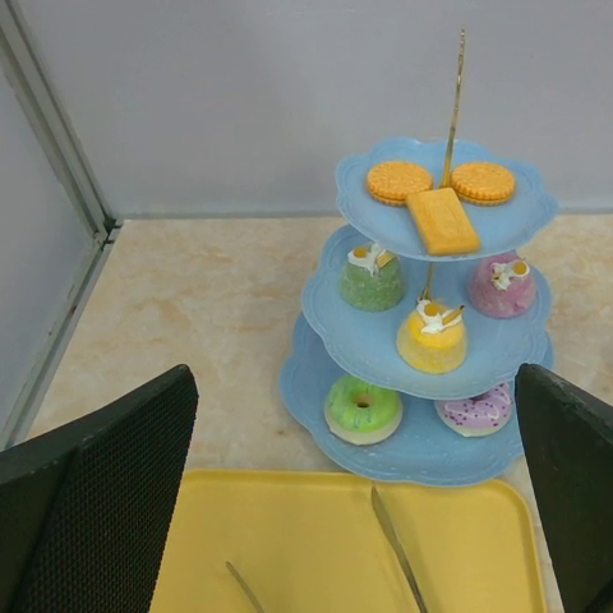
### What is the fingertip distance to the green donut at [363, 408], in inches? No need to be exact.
I estimate 14 in.

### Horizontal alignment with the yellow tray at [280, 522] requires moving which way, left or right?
From what I can see, left.

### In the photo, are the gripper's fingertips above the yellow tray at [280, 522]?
Yes.

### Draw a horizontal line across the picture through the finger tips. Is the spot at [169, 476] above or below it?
The spot at [169, 476] appears below the finger tips in the picture.

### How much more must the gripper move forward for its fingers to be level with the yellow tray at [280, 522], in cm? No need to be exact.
7 cm or so.

